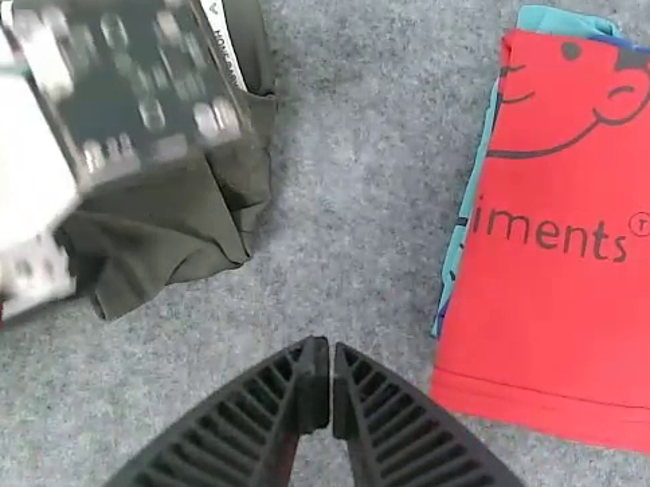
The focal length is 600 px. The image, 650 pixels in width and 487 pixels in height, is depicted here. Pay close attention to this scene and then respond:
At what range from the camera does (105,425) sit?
286mm

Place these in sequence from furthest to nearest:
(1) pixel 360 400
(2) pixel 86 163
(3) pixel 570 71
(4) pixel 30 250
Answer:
(3) pixel 570 71 > (4) pixel 30 250 > (2) pixel 86 163 > (1) pixel 360 400

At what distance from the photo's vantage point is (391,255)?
30.3 centimetres

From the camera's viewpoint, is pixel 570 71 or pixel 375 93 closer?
pixel 570 71

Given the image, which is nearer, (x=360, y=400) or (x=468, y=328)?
(x=360, y=400)

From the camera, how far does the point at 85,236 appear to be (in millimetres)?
275

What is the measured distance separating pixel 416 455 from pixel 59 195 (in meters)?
0.099

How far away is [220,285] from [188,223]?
0.034 meters

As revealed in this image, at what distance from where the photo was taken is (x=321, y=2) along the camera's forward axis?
310mm

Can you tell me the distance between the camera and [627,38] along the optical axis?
0.324m

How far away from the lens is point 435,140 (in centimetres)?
30.9

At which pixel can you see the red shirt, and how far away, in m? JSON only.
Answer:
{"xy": [600, 231], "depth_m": 0.264}

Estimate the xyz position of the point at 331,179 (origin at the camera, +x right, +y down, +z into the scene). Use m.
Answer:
(0.003, -0.032, 0.303)

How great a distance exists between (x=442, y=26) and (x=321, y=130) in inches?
3.35

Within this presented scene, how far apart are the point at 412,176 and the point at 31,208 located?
0.198 meters

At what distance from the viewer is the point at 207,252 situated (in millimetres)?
286

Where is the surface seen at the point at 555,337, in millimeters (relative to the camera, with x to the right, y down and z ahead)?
(101, 41, 258)

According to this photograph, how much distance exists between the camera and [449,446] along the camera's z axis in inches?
3.75
